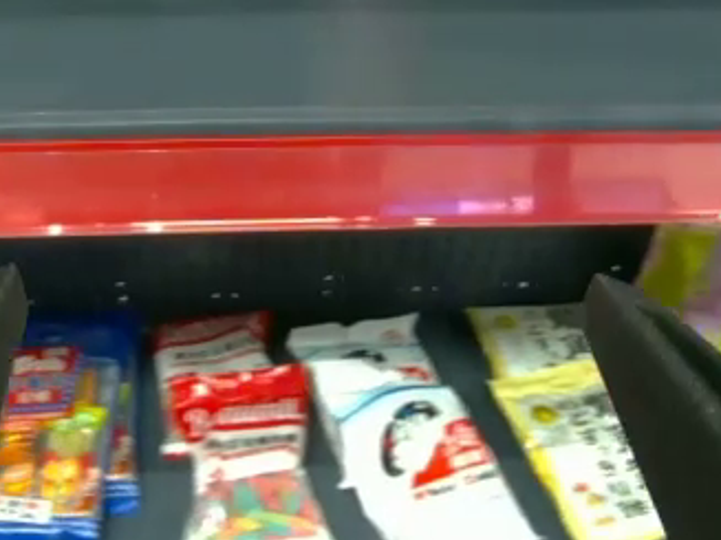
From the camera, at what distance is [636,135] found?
0.30 meters

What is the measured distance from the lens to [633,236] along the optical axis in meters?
0.69

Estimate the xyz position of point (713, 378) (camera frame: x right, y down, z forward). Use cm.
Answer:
(4.9, 1.6, 10.9)

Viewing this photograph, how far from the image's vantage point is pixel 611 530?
54.4cm

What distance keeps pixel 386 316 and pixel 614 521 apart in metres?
0.26

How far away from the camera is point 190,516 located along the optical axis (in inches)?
19.95

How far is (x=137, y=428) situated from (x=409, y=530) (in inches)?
8.99

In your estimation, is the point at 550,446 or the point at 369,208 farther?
the point at 550,446

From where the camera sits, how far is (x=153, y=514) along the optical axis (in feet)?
1.68

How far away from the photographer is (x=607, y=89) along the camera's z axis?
0.31m

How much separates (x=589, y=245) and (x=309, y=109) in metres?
0.47

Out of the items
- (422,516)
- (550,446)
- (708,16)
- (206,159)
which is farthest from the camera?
(550,446)

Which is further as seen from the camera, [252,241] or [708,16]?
[252,241]

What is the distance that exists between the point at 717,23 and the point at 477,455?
0.31 metres

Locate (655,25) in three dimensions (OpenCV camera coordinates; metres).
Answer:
(0.136, -0.114, 0.372)

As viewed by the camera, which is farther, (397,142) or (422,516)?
(422,516)

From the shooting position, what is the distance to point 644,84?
12.61 inches

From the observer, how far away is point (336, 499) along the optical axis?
1.771ft

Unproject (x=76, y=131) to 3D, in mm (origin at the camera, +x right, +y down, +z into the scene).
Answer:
(-104, -51, 257)

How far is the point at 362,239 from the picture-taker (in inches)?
24.76

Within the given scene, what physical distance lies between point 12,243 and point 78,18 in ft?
0.97

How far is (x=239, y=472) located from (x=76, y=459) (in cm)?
12.2

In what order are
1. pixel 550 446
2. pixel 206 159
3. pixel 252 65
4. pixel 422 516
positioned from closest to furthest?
pixel 206 159, pixel 252 65, pixel 422 516, pixel 550 446
